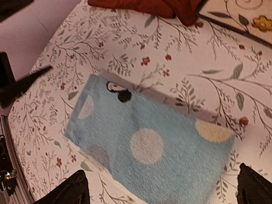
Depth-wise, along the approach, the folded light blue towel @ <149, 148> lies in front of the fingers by 96 mm.
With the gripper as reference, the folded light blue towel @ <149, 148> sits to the left.
